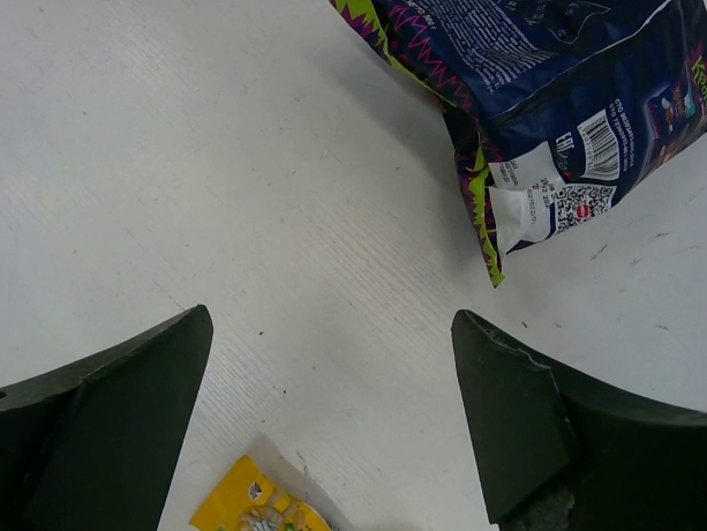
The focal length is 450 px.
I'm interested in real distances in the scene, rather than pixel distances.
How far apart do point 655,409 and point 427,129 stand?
24.5cm

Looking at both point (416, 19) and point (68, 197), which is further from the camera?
point (68, 197)

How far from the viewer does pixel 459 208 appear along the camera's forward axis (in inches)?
11.35

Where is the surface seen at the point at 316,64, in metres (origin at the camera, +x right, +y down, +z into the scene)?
(-0.024, -0.129, 0.289)

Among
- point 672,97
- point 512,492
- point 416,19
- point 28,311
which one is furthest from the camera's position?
point 28,311

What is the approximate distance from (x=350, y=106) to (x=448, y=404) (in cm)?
19.7

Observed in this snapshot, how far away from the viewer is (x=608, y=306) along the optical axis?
28.9 cm

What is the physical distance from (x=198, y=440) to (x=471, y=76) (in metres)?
0.248

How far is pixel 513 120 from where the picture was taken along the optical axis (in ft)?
0.673

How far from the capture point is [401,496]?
273mm

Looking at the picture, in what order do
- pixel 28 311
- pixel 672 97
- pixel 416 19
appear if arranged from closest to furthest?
pixel 416 19, pixel 672 97, pixel 28 311

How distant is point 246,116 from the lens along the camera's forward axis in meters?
0.284

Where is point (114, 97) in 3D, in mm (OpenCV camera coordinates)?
(-149, -105, 280)

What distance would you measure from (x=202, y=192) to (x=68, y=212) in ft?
0.270

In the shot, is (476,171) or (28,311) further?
(28,311)

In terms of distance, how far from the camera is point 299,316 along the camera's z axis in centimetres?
27.7

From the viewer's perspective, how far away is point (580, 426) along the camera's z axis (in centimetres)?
6.9

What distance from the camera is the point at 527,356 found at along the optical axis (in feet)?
0.334

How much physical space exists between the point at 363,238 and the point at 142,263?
0.448ft

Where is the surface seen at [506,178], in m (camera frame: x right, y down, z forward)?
(0.075, -0.043, 0.222)

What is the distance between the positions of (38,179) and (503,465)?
301 mm

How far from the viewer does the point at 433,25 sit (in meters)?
0.207
